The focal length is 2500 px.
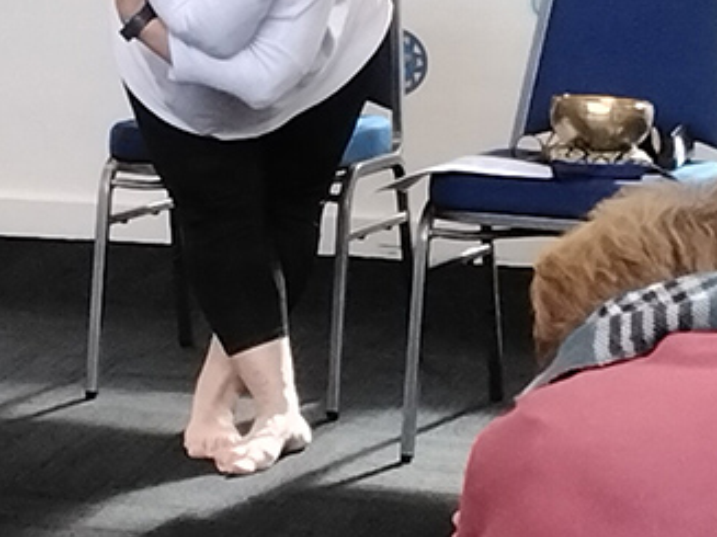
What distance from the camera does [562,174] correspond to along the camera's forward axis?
371 centimetres

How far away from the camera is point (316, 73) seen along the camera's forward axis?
374 centimetres

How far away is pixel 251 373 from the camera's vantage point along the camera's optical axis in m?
3.77

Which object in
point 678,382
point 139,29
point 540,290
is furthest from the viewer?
point 139,29

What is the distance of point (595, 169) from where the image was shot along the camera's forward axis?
369 centimetres

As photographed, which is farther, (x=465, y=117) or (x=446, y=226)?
(x=465, y=117)

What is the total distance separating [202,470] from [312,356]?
674 millimetres

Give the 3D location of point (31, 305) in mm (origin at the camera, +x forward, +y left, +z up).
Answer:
(4668, 612, -71)

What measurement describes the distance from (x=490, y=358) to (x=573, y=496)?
8.35 ft

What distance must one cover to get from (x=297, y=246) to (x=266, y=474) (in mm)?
363

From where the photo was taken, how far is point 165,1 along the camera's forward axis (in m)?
3.63

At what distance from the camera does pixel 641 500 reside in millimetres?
1611

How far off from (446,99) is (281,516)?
4.50 ft

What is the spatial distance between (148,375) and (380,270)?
0.71 m

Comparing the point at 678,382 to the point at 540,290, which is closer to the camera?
the point at 678,382

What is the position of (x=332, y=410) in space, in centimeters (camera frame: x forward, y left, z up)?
(395, 4, -22)

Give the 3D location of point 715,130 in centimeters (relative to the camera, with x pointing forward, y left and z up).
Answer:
(391, -55, 21)

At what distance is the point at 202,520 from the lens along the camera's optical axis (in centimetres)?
348

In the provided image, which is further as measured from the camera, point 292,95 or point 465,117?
point 465,117

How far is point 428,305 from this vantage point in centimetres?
460

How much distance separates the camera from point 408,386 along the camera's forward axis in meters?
3.74

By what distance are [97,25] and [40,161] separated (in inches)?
11.7

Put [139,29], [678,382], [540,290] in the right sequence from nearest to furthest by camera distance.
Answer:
[678,382], [540,290], [139,29]
